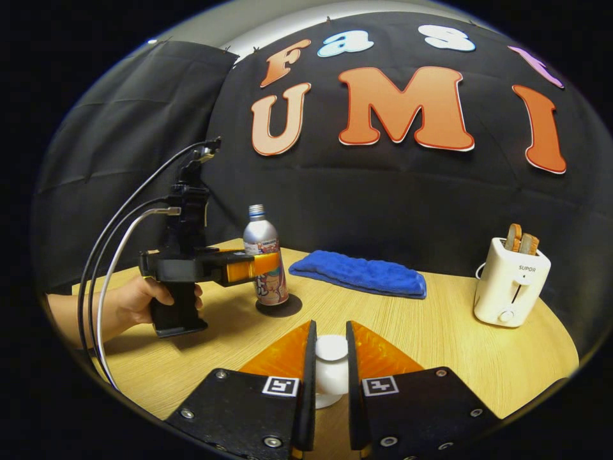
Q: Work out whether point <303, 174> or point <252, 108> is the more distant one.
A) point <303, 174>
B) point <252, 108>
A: B
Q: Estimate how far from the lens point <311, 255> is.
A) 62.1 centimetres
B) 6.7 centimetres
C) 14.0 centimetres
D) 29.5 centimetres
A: A
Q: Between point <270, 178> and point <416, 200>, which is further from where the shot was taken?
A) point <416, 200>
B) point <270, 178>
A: B
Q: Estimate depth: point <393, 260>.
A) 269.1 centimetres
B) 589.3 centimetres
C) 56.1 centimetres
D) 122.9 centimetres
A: C
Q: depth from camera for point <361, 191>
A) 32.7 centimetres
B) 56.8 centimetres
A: B
